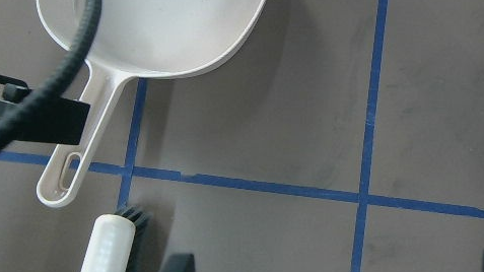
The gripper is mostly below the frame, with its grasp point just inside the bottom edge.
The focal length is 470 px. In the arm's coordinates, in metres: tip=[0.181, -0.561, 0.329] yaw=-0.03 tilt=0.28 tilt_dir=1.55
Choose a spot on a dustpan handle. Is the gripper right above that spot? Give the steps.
Dustpan handle: at (107, 83)
Spot straight below the gripper: (316, 206)
Offset right in the image ≈ -0.203 m
Offset up in the image ≈ 0.122 m
Image right, in the arm's axes = (cos(yaw), sin(yaw)) = (cos(-0.03), sin(-0.03)) = (1.000, -0.030)
Image up, in the arm's axes = (-sin(yaw), cos(yaw)) = (0.030, 1.000)
Move = offset right × image right + offset up × image up = -0.203 × (1.000, -0.030) + 0.122 × (0.030, 1.000) = (-0.199, 0.128) m
Goal = tip + move = (0.181, -0.561) + (-0.199, 0.128) = (-0.018, -0.433) m
Distance to move = √((-0.199)² + 0.128²) = 0.237 m
Lined up (within 0.02 m)? 0.237 ≥ 0.02, so no
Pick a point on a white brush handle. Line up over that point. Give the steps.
White brush handle: at (113, 233)
Spot straight below the gripper: (316, 206)
Offset right in the image ≈ -0.186 m
Offset up in the image ≈ -0.019 m
Image right, in the arm's axes = (cos(yaw), sin(yaw)) = (cos(-0.03), sin(-0.03)) = (1.000, -0.030)
Image up, in the arm's axes = (-sin(yaw), cos(yaw)) = (0.030, 1.000)
Move = offset right × image right + offset up × image up = -0.186 × (1.000, -0.030) + (-0.019) × (0.030, 1.000) = (-0.187, -0.013) m
Goal = tip + move = (0.181, -0.561) + (-0.187, -0.013) = (-0.006, -0.574) m
Distance to move = √((-0.187)² + (-0.013)²) = 0.187 m
Already lined up (within 0.02 m)? 0.187 ≥ 0.02, so no
